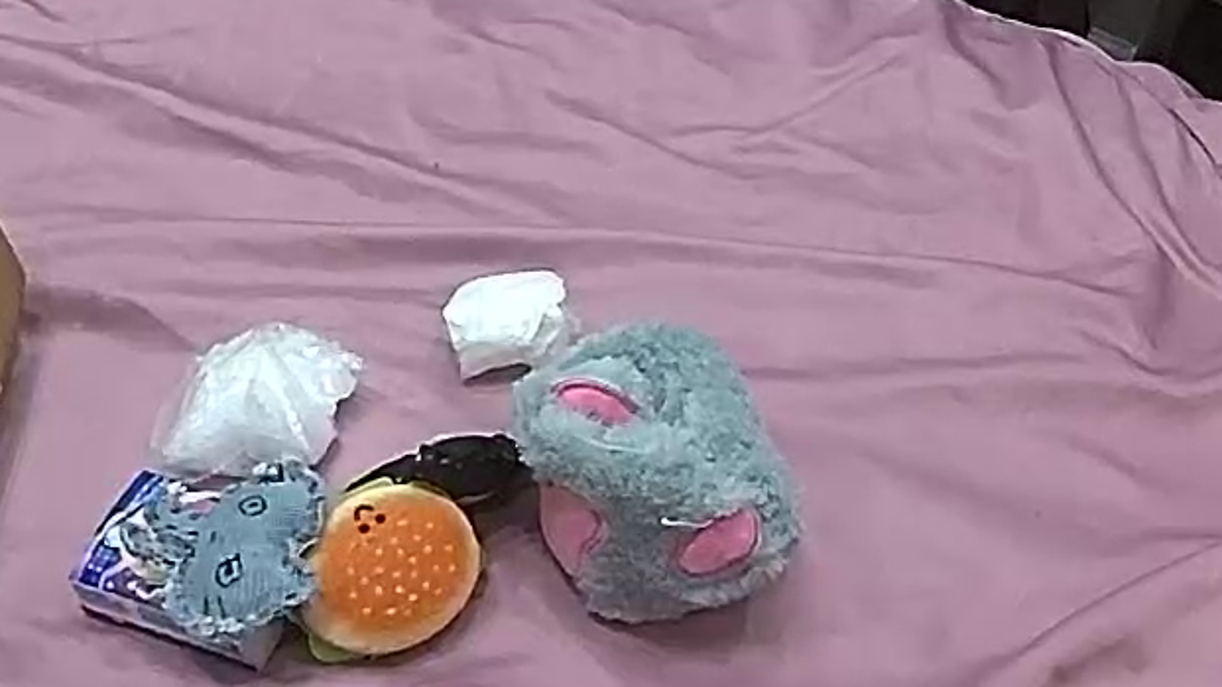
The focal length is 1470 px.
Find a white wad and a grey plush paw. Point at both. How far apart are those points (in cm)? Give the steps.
White wad: at (504, 315), depth ≈ 50.9 cm
Grey plush paw: at (662, 473), depth ≈ 40.2 cm
Difference in the image plane ≈ 5.8 cm
Depth difference = 50.9 - 40.2 = 10.7 cm
Straight-line distance = sqrt(difference in the image plane^2 + depth difference^2) = sqrt(5.8^2 + 10.7^2) = 12.2 cm
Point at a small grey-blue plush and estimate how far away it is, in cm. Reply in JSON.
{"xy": [243, 556], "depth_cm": 41.7}
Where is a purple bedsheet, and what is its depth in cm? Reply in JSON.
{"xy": [947, 276], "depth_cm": 53.2}
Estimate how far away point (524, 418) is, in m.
0.432
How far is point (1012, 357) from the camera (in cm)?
49.8
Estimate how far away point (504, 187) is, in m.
0.609
